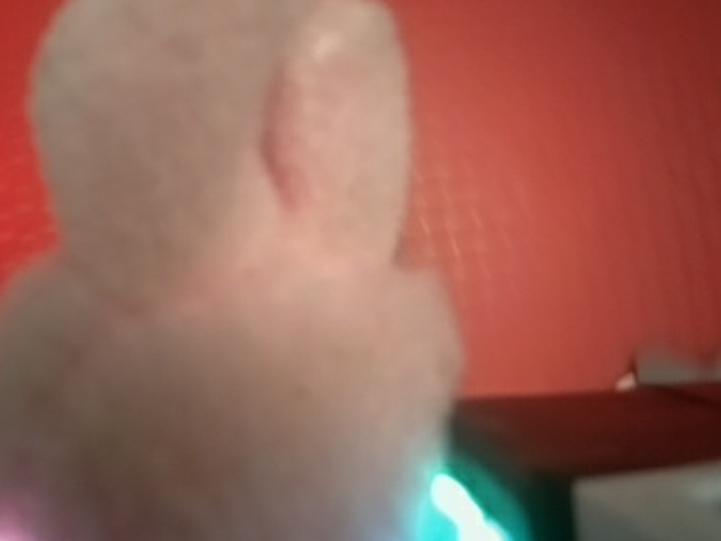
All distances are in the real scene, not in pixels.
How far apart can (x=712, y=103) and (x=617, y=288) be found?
6.9cm

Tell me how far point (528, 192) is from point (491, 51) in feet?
0.15

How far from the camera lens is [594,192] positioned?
8.53 inches

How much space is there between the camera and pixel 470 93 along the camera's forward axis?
8.30 inches

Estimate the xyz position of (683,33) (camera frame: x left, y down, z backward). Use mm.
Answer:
(-106, -77, -222)

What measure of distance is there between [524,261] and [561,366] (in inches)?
1.37

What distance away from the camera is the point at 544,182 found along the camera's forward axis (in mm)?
214

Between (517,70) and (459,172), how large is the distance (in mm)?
38

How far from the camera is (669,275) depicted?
8.74 inches

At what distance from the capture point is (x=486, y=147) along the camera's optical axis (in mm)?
211

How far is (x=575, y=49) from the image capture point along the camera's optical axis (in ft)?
0.71

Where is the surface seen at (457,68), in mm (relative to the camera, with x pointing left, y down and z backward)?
(-31, -64, -210)

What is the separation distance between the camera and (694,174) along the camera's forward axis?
8.79 inches

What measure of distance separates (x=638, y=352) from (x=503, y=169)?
73 mm

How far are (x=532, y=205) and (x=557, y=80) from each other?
41mm

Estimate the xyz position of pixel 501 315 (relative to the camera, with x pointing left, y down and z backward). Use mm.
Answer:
(-44, 14, -210)

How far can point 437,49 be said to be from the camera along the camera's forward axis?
0.21 metres

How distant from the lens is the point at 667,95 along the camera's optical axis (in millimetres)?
222
